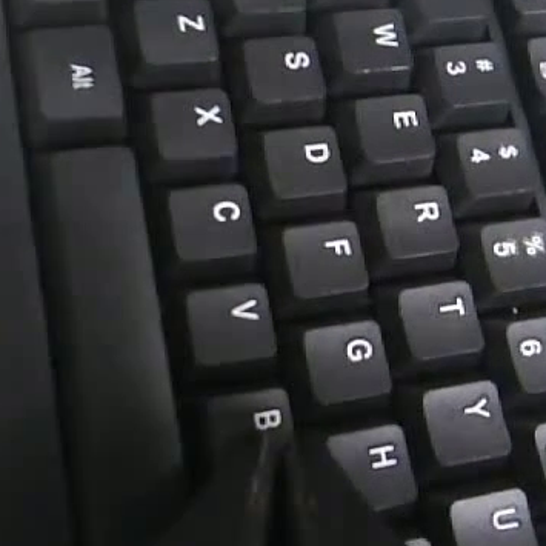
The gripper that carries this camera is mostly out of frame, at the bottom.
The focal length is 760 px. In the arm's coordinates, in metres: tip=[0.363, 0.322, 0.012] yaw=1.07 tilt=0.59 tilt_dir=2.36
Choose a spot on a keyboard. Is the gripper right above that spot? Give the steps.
Keyboard: at (339, 220)
Going straight down, the gripper lands at: (271, 525)
Error right in the picture ≈ 0.012 m
Error up in the picture ≈ 0.055 m
Picture right, in the arm's axes = (cos(yaw), sin(yaw)) = (cos(1.07), sin(1.07)) = (0.480, 0.877)
Picture up, in the arm's axes = (-sin(yaw), cos(yaw)) = (-0.877, 0.480)
Move = error right × picture right + error up × picture up = 0.012 × (0.480, 0.877) + 0.055 × (-0.877, 0.480) = (-0.042, 0.037) m
Goal = tip + move = (0.363, 0.322) + (-0.042, 0.037) = (0.321, 0.359) m
Distance to move = √((-0.042)² + 0.037²) = 0.056 m
Lined up (within 0.02 m)? 0.056 ≥ 0.02, so no
